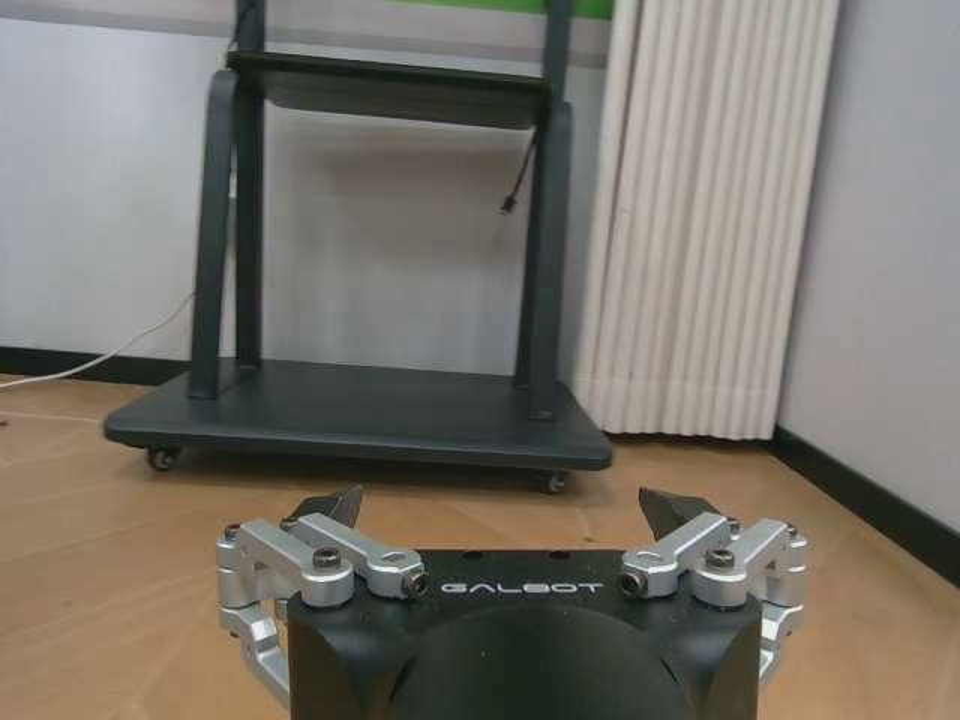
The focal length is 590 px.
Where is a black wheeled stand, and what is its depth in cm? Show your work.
Pixel: (245, 401)
Endpoints: (358, 62), (358, 456)
Size in pixels = 456 − 62 = 394 px
True size ≈ 55.1 cm
Distance from the camera = focal length × true size ÷ size in pixels = 590 × 55.1 ÷ 394 = 82.5 cm
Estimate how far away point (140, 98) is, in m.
1.114
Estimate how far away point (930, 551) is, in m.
0.744
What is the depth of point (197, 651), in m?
0.492
